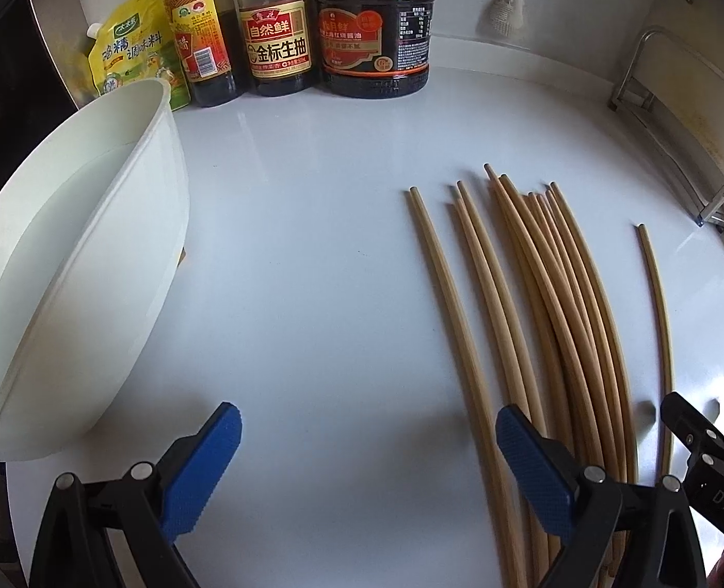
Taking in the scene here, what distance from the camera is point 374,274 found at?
0.516 ft

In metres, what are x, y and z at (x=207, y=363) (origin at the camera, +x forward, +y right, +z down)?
(0.137, -0.075, 0.033)

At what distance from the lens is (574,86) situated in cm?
27.8

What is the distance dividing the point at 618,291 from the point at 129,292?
0.861ft

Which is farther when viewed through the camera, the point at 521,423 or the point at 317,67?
the point at 317,67

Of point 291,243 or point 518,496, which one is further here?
point 291,243

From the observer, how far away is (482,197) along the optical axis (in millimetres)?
182

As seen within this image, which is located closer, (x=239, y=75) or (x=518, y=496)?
(x=518, y=496)

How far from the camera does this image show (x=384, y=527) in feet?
0.334

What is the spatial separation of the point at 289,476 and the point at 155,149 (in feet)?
0.501

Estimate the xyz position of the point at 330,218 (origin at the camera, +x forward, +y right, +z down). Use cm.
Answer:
(17.6, -1.8, -4.3)

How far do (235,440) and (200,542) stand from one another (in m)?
0.064

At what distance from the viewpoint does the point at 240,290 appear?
15.6cm

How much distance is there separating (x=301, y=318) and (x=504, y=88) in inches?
12.77

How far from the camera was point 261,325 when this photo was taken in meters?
0.146

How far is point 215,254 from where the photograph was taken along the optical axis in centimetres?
16.8

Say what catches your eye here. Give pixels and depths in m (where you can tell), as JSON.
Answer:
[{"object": "thin stick", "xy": [661, 326]}, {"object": "white oval tub", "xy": [111, 259], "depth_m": 0.092}, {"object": "yellow seasoning pouch", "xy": [128, 48]}]

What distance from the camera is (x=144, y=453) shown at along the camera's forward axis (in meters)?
0.115
